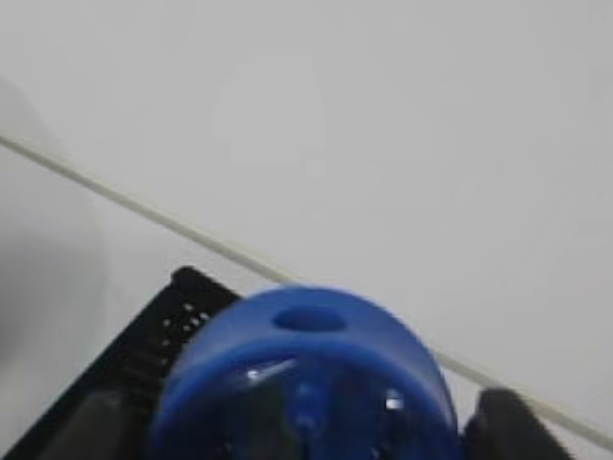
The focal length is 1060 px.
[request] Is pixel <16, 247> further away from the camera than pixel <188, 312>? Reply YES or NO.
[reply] YES
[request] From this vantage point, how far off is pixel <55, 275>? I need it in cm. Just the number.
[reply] 29.0
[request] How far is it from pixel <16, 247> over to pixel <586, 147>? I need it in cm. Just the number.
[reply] 18.4
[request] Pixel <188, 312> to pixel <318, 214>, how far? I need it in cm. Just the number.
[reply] 15.7
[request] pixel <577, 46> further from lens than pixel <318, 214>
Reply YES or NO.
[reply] YES
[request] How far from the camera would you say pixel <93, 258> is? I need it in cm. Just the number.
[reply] 29.5
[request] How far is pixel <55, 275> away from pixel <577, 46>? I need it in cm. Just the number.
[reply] 20.5
